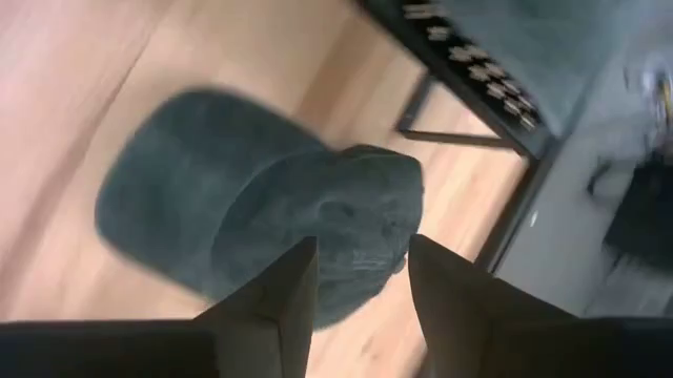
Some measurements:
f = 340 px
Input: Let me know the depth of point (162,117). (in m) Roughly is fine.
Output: about 0.22 m
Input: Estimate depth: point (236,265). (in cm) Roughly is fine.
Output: about 23 cm
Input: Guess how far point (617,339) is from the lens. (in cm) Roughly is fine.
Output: about 4 cm
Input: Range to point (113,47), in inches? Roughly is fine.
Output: about 9 in
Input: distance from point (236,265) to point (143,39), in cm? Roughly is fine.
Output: about 17 cm
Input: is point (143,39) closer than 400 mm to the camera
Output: yes
